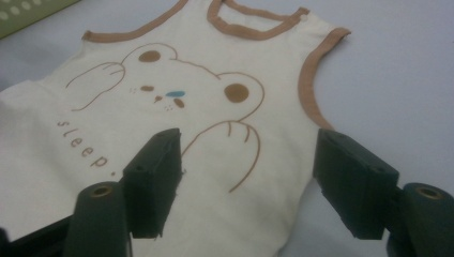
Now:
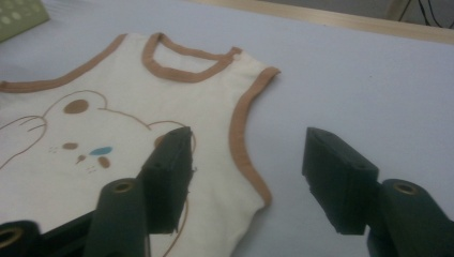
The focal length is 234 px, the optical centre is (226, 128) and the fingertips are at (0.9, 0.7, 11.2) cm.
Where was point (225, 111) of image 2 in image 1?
[293, 67]
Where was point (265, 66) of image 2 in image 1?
[334, 26]
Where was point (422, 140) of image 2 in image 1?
out of view
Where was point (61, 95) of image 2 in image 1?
[135, 46]
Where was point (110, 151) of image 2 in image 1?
[184, 95]
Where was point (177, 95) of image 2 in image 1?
[243, 51]
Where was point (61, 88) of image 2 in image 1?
[135, 40]
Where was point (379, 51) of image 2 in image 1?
out of view
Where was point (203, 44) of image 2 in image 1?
[268, 5]
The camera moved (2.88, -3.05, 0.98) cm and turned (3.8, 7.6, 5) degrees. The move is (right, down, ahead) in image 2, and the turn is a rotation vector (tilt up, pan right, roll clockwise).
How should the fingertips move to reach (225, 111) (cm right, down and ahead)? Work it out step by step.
In image 1: (293, 67)
Lens distortion: small
With the camera's turn undone = (293, 67) rotated by (-3.8, -7.6, -5) degrees = (255, 81)
Shift in x = 255 - 225 = 30 px
Pixels from centre = 255 - 226 = 29 px
Depth = (focal length · move right - pixels from centre · move ahead) / shift = (234 · 2.88 - 29 · 0.98) / 30 = (673.92 - 28.42) / 30 = 645.5 / 30 = 21.5 cm
Right of the camera = (x - centre x) · depth / focal length = (225 - 226) · 21.5 / 234 = -0.1 cm
Down from the camera = (y - centre y) · depth / focal length = (111 - 128) · 21.5 / 234 = -1.6 cm
Offset = (right, down, depth) - fingertips = (-0.1, -1.6, 21.5) - (0.9, 0.7, 11.2) = (-1.0, -2.3, 10.3) cm
If I closed now, would that point be between the fingertips? no
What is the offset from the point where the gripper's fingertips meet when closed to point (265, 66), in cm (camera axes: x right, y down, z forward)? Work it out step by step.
In image 1: (334, 26)
Lens distortion: small
With the camera's turn undone = (334, 26) rotated by (-3.8, -7.6, -5) degrees = (288, 41)
Shift in y = 41 - 66 = -25 px
Pixels from centre = 41 - 128 = -87 px
Depth = (focal length · move down - pixels from centre · move ahead) / shift = (234 · (-3.05) - (-87) · 0.98) / (-25) = (-713.7 - (-85.26)) / (-25) = -628.44 / (-25) = 25.1 cm
Right of the camera = (x - centre x) · depth / focal length = (265 - 226) · 25.1 / 234 = 4.2 cm
Down from the camera = (y - centre y) · depth / focal length = (66 - 128) · 25.1 / 234 = -6.7 cm
Offset = (right, down, depth) - fingertips = (4.2, -6.7, 25.1) - (0.9, 0.7, 11.2) = (3.3, -7.4, 13.9) cm
If I closed now, would that point be between the fingertips? no
